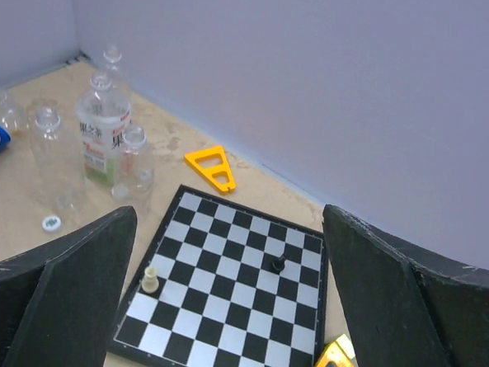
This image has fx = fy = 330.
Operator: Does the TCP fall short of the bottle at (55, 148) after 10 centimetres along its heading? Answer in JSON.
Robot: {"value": true}
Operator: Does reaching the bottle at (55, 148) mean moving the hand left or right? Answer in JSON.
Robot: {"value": "left"}
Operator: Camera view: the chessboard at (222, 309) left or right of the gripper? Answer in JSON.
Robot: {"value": "left"}
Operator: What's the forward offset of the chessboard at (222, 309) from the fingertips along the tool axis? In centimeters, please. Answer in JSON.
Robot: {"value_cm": 7.8}
